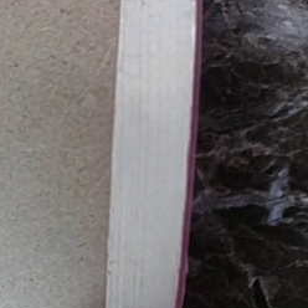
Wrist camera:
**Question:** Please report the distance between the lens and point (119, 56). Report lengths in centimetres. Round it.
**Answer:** Depth: 9 centimetres.

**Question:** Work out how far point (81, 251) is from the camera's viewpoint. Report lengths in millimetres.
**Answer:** 97 millimetres from the camera.

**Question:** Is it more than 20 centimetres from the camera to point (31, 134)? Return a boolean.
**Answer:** false

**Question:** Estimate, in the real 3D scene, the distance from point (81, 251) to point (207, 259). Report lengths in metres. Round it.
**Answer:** Estimated: 0.03 metres.

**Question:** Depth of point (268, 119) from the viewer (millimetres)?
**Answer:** Looks like 92 millimetres.

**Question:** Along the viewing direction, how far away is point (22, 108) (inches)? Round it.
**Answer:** Roughly 4 inches.

